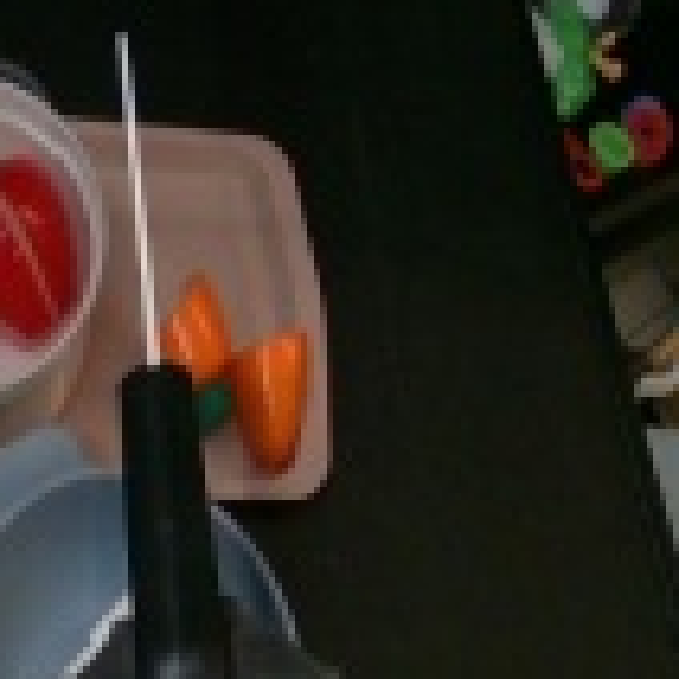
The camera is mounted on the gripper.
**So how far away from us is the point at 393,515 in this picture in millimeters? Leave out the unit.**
418

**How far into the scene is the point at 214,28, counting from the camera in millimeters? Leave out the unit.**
507

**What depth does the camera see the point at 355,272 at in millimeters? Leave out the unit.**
467

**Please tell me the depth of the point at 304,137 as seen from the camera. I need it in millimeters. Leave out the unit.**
493

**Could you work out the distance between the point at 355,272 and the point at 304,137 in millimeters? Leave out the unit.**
61

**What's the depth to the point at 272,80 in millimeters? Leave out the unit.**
504

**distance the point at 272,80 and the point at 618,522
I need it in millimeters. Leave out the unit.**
221

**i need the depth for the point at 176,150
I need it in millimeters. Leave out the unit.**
466

